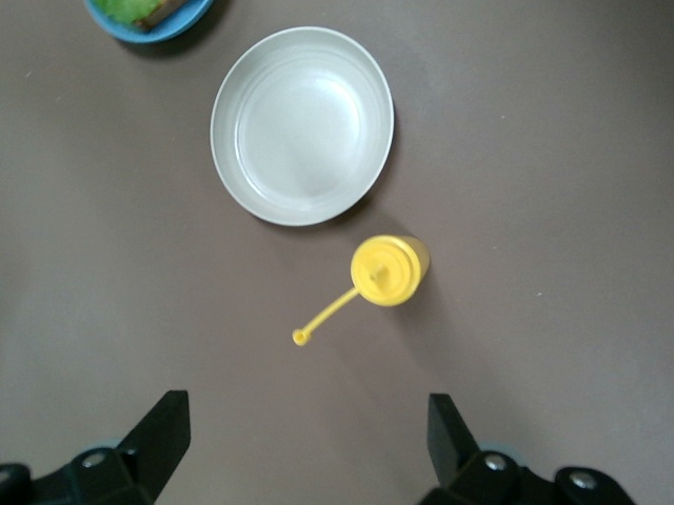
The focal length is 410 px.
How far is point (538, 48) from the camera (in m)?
0.369
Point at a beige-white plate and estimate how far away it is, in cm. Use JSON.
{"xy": [302, 125], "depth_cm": 42.8}
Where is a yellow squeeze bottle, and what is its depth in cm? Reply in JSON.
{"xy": [389, 269], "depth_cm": 26.3}
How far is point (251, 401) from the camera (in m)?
0.466
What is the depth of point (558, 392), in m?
0.376
